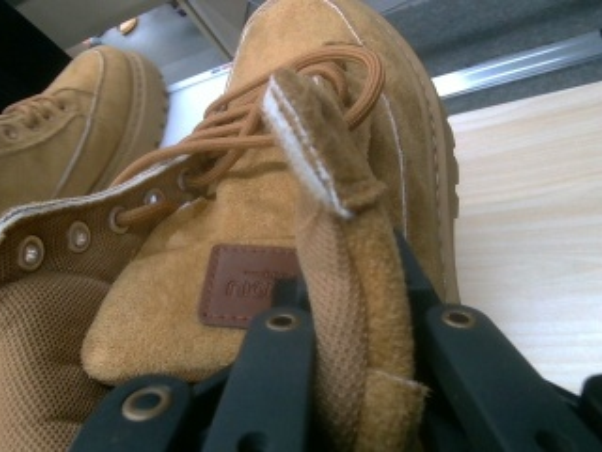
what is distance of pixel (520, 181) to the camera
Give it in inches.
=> 13.9 inches.
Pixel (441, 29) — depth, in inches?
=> 43.0 inches.
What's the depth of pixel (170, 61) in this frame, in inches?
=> 63.4 inches.
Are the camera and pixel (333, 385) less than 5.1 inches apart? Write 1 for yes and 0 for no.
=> 1
